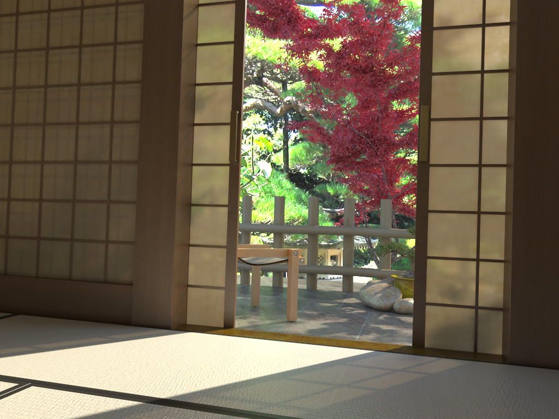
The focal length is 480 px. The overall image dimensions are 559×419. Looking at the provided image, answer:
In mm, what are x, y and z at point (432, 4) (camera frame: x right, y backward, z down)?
(836, -2643, -1119)

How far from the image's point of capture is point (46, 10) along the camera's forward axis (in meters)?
3.19

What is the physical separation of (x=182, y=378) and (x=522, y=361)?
159cm

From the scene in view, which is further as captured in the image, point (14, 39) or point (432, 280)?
point (14, 39)

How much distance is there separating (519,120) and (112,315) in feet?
8.20

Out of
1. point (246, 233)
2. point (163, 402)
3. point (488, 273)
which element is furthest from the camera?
point (246, 233)

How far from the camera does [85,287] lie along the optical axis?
3.00m

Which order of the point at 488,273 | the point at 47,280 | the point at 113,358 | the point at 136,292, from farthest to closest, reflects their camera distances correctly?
the point at 47,280
the point at 136,292
the point at 488,273
the point at 113,358

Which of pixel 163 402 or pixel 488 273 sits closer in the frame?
pixel 163 402

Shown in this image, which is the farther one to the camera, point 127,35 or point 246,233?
point 246,233

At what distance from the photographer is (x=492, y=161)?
2.55m

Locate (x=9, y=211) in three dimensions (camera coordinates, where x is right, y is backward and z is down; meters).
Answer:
(-1.80, -3.23, 0.01)

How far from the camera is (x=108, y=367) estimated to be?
80.0 inches

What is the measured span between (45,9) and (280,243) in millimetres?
3261

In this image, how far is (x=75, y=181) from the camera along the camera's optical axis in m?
3.09

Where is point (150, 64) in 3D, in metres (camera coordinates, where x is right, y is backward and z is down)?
(-0.76, -2.88, -0.86)

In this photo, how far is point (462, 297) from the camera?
2.57 meters

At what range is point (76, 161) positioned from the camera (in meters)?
3.09

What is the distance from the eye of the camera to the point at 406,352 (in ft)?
8.11

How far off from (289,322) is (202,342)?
1.21m

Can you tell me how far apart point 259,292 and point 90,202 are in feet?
5.57

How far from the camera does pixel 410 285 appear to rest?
438 cm

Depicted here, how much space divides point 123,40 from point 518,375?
112 inches
